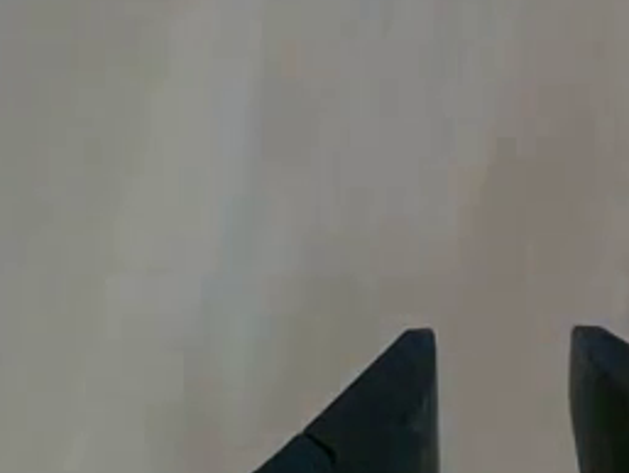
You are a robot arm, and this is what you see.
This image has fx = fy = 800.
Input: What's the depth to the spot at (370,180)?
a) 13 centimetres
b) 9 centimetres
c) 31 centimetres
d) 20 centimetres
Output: d
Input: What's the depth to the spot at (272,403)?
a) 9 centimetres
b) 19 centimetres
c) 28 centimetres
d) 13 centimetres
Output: b
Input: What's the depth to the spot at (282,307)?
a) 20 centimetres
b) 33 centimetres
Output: a
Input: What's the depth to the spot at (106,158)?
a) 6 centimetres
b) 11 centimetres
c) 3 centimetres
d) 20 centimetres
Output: d
